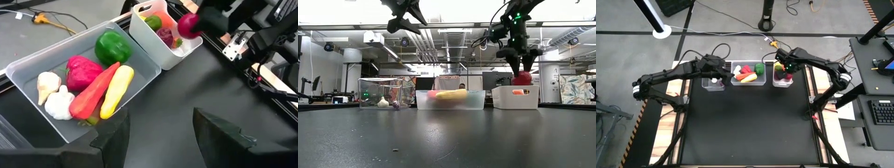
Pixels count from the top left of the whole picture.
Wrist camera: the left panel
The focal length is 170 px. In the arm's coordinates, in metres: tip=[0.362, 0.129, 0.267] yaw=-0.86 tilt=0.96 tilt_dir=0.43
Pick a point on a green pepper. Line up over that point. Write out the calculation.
Green pepper: at (112, 47)
Spot straight below the gripper: (102, 163)
Offset right in the picture ≈ -0.019 m, after correcting for the viewing angle (in raw pixels, the point is right of the landing spot)
Offset up in the picture ≈ 0.230 m
Picture right, in the arm's axes = (cos(yaw), sin(yaw)) = (cos(-0.86), sin(-0.86)) = (0.652, -0.758)
Picture up, in the arm's axes = (-sin(yaw), cos(yaw)) = (0.758, 0.652)
Move = offset right × picture right + offset up × picture up = -0.019 × (0.652, -0.758) + 0.230 × (0.758, 0.652) = (0.162, 0.164) m
Goal = tip + move = (0.362, 0.129) + (0.162, 0.164) = (0.524, 0.293) m
Length of the move = √(0.162² + 0.164²) = 0.231 m
Lined up to begin with (within 0.02 m)? 0.231 ≥ 0.02, so no
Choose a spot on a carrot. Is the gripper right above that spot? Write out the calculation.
Carrot: at (95, 91)
Spot straight below the gripper: (102, 163)
Offset right in the picture ≈ -0.039 m
Offset up in the picture ≈ 0.118 m
Picture right, in the arm's axes = (cos(yaw), sin(yaw)) = (cos(-0.86), sin(-0.86)) = (0.652, -0.758)
Picture up, in the arm's axes = (-sin(yaw), cos(yaw)) = (0.758, 0.652)
Move = offset right × picture right + offset up × picture up = -0.039 × (0.652, -0.758) + 0.118 × (0.758, 0.652) = (0.064, 0.106) m
Goal = tip + move = (0.362, 0.129) + (0.064, 0.106) = (0.426, 0.235) m
Length of the move = √(0.064² + 0.106²) = 0.124 m
Lined up (within 0.02 m)? 0.124 ≥ 0.02, so no
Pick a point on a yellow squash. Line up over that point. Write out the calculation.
Yellow squash: at (115, 91)
Spot straight below the gripper: (102, 163)
Offset right in the picture ≈ 0.000 m
Offset up in the picture ≈ 0.124 m
Picture right, in the arm's axes = (cos(yaw), sin(yaw)) = (cos(-0.86), sin(-0.86)) = (0.652, -0.758)
Picture up, in the arm's axes = (-sin(yaw), cos(yaw)) = (0.758, 0.652)
Move = offset right × picture right + offset up × picture up = 0.000 × (0.652, -0.758) + 0.124 × (0.758, 0.652) = (0.094, 0.081) m
Goal = tip + move = (0.362, 0.129) + (0.094, 0.081) = (0.456, 0.210) m
Length of the move = √(0.094² + 0.081²) = 0.124 m
Lined up to begin with (within 0.02 m)? 0.124 ≥ 0.02, so no
